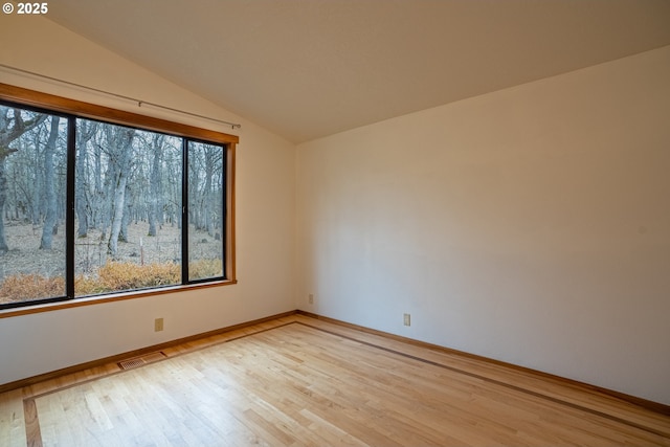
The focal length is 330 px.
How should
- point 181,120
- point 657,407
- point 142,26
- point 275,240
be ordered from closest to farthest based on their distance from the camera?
1. point 657,407
2. point 142,26
3. point 181,120
4. point 275,240

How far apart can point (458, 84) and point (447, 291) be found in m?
1.93

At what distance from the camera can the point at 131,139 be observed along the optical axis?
3303 mm

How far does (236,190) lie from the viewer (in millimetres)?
3971

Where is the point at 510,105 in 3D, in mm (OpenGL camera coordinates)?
(1523, 1027, -2824)

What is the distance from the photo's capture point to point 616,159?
236cm

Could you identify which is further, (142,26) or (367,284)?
(367,284)

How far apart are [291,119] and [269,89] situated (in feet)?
2.11

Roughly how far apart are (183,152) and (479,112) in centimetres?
313

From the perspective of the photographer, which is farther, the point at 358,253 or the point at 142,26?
the point at 358,253

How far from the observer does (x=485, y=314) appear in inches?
117

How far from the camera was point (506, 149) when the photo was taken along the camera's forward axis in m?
2.85

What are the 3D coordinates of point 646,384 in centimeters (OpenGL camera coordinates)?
(214, -111, -224)

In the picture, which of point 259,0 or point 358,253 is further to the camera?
point 358,253

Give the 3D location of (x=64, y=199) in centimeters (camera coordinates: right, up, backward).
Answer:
(-240, 21, -288)

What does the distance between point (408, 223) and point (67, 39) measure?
3.55 meters

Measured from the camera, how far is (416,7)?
7.01 ft

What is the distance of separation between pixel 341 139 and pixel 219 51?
1.75 metres

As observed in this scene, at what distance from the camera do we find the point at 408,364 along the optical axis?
9.65 ft

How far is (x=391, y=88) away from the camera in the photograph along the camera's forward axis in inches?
121

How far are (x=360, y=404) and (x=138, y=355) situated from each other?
225 cm

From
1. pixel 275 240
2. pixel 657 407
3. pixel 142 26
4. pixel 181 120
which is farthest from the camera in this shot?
pixel 275 240

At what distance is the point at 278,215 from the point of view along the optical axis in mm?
4504
